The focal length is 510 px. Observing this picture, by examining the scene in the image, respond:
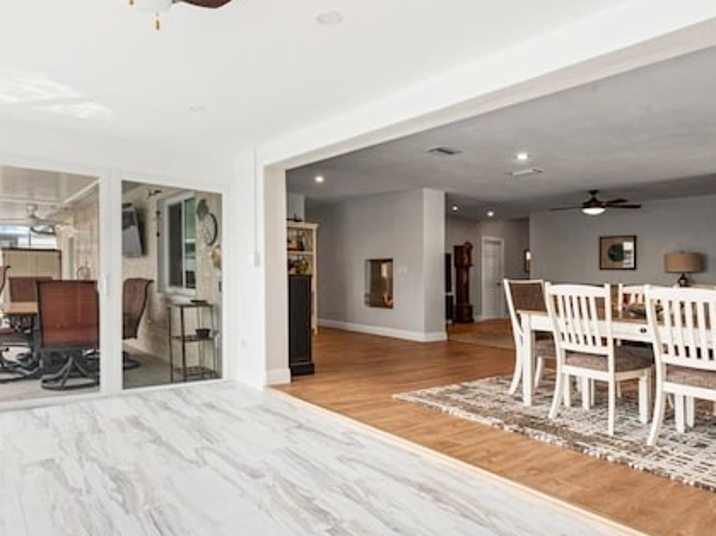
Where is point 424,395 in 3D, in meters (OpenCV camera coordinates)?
(0.59, 1.16, 4.75)

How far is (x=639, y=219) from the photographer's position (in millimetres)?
9969

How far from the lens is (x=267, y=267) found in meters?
5.12

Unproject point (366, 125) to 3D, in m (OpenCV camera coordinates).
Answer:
(0.06, -1.10, 3.87)

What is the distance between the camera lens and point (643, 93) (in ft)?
12.6

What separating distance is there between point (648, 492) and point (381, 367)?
139 inches

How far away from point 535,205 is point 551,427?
7.11m

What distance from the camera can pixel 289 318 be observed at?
5607 millimetres

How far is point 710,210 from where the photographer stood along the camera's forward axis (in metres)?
9.21

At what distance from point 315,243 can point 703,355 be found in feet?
22.0

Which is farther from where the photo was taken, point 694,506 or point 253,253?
point 253,253

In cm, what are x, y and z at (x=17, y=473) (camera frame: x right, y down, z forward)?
(-200, 120, 290)

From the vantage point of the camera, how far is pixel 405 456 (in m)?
3.32

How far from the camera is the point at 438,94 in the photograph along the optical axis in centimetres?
332

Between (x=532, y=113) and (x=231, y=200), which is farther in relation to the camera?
(x=231, y=200)

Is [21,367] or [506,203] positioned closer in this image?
[21,367]

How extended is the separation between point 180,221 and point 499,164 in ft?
12.6

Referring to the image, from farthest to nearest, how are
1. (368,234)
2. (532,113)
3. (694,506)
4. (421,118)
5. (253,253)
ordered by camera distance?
(368,234), (253,253), (532,113), (421,118), (694,506)

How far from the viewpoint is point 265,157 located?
5.03 metres

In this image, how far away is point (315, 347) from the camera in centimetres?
771

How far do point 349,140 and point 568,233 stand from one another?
8.00 meters

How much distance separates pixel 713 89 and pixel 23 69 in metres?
4.70

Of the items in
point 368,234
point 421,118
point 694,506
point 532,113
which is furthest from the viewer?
point 368,234
